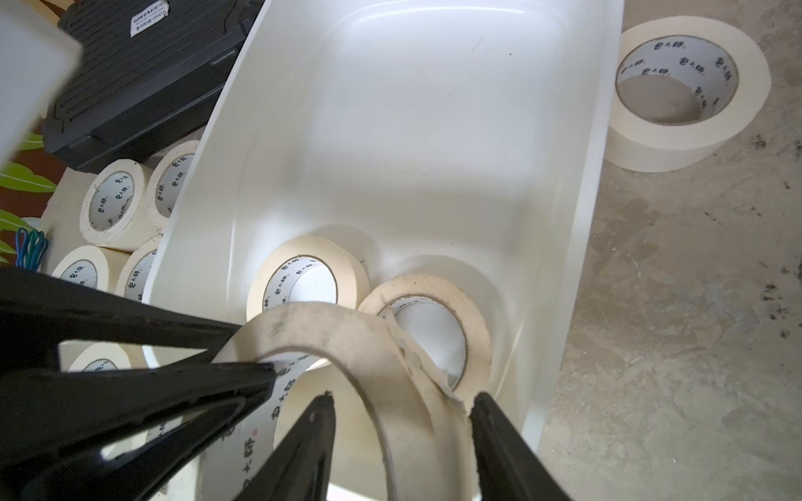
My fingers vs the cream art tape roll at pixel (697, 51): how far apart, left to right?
Just about 0.248 m to the right.
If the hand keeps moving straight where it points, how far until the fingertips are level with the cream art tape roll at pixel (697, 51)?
About 0.220 m.
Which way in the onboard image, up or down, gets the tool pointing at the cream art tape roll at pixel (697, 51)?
Up.
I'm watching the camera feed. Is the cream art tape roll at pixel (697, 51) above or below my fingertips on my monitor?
In the image, the cream art tape roll at pixel (697, 51) is above the fingertips.
